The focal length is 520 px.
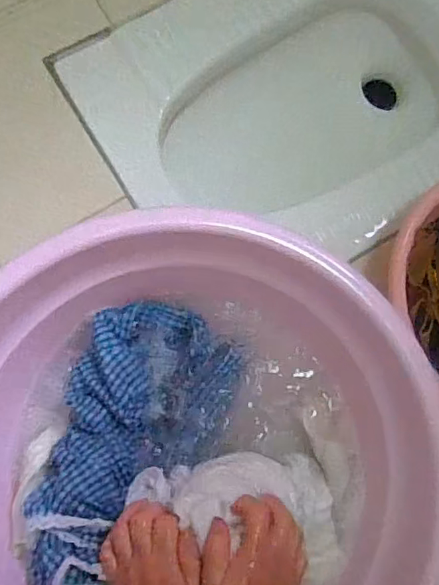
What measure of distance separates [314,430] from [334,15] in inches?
22.73

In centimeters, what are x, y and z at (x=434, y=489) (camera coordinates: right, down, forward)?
(18.8, 17.2, 44.6)

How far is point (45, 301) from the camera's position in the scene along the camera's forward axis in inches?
19.18

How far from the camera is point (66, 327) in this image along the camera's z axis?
57.6 centimetres

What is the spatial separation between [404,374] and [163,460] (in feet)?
0.852

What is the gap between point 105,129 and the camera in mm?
655

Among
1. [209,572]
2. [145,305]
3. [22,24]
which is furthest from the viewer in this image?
[22,24]

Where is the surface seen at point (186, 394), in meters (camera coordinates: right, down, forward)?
(-0.035, 0.111, 0.565)

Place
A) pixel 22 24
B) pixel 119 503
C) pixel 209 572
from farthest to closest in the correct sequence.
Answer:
pixel 22 24 → pixel 119 503 → pixel 209 572

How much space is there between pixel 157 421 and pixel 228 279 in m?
0.173

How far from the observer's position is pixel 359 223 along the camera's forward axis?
2.213ft

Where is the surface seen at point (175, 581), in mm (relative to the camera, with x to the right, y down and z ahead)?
(-38, 248, 451)

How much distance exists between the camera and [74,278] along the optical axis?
1.604ft

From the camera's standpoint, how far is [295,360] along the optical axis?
1.889 ft

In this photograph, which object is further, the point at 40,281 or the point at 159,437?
the point at 159,437

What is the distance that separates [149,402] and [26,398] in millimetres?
128

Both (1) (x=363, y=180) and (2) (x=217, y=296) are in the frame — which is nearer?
(2) (x=217, y=296)

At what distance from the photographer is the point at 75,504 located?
50.6 cm

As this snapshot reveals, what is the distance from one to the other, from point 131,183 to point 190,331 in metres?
0.207

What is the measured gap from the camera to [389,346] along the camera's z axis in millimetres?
457

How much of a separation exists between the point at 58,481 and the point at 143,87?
47.6cm

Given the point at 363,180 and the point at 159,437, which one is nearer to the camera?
the point at 159,437

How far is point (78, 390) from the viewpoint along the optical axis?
0.550 meters
